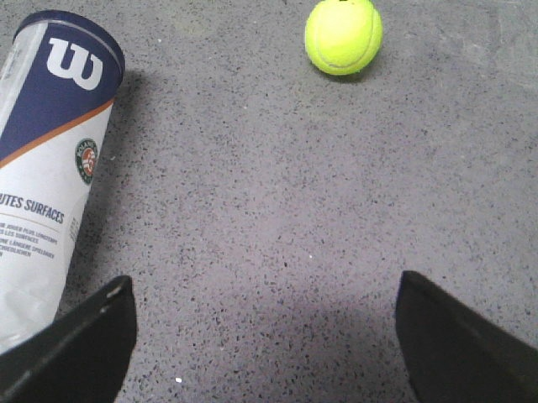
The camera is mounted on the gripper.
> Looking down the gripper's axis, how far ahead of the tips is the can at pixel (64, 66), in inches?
7.2 inches
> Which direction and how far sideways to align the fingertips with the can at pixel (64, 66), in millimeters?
Left: 136 millimeters
